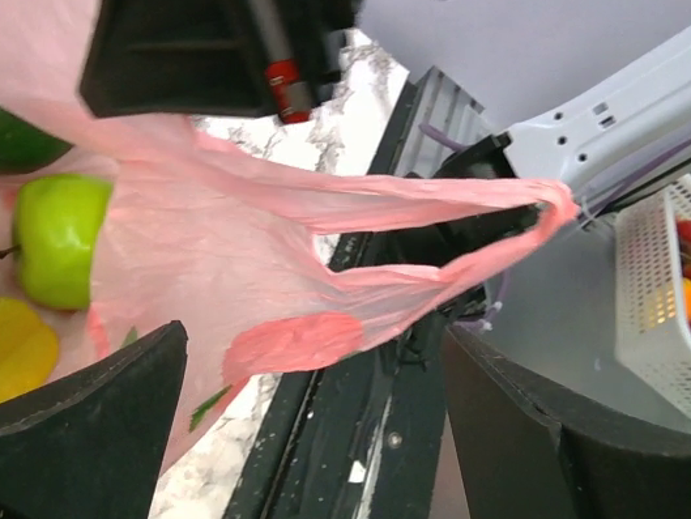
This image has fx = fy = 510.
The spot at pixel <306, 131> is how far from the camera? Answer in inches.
About 19.7in

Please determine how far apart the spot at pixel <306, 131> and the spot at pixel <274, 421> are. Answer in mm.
About 279mm

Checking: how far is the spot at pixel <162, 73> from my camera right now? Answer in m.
About 0.169m

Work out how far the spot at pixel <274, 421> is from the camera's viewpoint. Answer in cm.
About 35.7cm

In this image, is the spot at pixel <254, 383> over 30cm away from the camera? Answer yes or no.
Yes

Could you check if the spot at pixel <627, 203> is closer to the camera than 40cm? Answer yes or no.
No

